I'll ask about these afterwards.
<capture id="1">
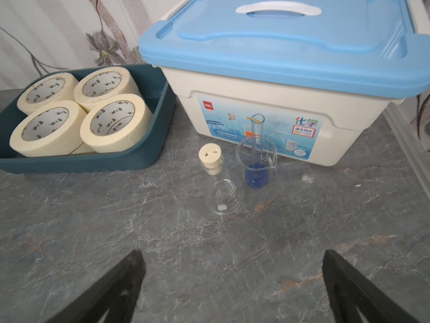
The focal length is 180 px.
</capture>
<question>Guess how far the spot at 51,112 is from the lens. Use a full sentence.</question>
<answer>The spot at 51,112 is at a depth of 388 millimeters.</answer>
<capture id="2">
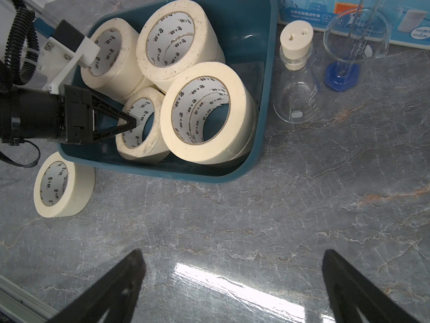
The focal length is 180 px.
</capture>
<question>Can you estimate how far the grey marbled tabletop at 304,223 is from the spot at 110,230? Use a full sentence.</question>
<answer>The direct distance between the spot at 110,230 and the grey marbled tabletop at 304,223 works out to 332 millimeters.</answer>
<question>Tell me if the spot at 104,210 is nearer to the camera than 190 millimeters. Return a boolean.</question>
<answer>False</answer>
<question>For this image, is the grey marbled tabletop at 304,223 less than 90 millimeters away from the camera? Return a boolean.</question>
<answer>False</answer>
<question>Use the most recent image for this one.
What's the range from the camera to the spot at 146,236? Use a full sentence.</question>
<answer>The spot at 146,236 is at a depth of 316 millimeters.</answer>
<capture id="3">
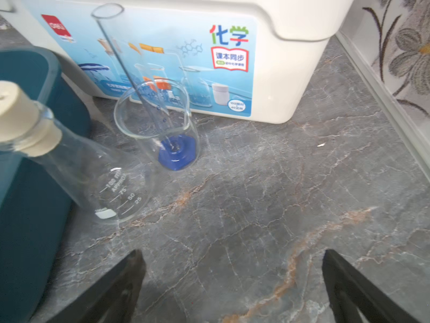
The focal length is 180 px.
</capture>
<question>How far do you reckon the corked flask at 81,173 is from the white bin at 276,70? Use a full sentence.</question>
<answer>The straight-line distance between the corked flask at 81,173 and the white bin at 276,70 is 161 millimeters.</answer>
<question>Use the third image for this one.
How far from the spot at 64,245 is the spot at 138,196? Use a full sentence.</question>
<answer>The spot at 138,196 and the spot at 64,245 are 81 millimeters apart.</answer>
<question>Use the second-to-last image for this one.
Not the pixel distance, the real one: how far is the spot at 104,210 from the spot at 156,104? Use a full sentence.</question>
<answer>The spot at 156,104 lies at a distance from the spot at 104,210 of about 219 millimeters.</answer>
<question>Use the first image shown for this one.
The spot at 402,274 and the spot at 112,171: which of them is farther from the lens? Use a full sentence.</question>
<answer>Measured from the camera, the farther of the spot at 402,274 and the spot at 112,171 is the spot at 112,171.</answer>
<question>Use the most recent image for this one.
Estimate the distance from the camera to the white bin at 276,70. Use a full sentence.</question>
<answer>The distance between the lens and the white bin at 276,70 is 144 millimeters.</answer>
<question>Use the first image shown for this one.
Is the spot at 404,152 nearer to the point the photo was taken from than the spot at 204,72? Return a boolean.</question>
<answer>False</answer>
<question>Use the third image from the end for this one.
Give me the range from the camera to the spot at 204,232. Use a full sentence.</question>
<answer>The spot at 204,232 lies at roughly 283 millimeters from the camera.</answer>
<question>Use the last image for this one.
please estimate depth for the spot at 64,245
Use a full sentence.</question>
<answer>Looking through the camera, the spot at 64,245 is about 179 millimeters away.</answer>
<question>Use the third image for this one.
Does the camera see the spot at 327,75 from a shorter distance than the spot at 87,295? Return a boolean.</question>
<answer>False</answer>
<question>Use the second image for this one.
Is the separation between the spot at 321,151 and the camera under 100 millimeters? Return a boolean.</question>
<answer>False</answer>
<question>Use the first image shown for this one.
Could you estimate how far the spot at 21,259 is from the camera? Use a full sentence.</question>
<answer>The camera sees the spot at 21,259 at a depth of 321 millimeters.</answer>
